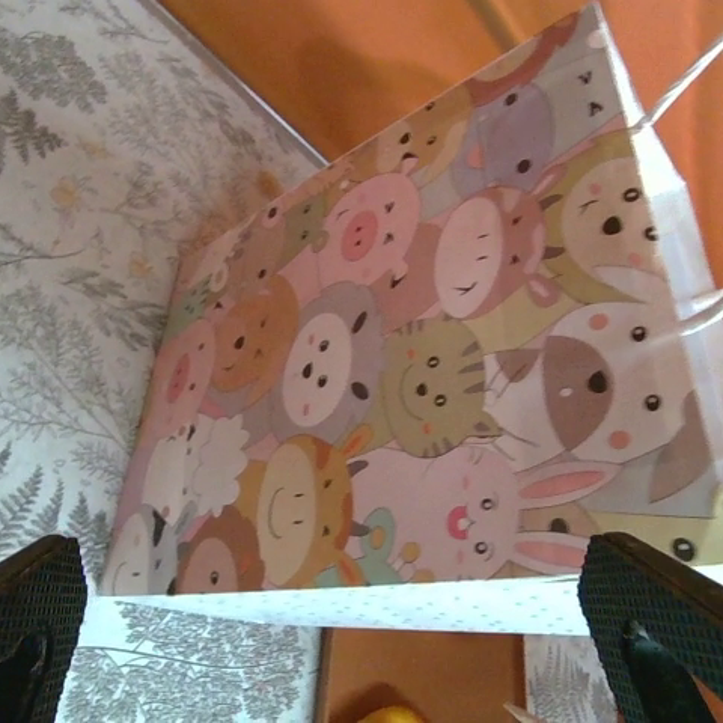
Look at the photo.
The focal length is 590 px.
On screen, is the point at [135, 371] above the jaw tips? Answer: yes
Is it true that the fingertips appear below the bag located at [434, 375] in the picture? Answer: yes
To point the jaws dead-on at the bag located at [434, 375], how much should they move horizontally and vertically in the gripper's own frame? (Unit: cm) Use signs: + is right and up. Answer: [3.5, -2.3]
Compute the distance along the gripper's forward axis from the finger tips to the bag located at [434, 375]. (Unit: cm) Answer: 10.8
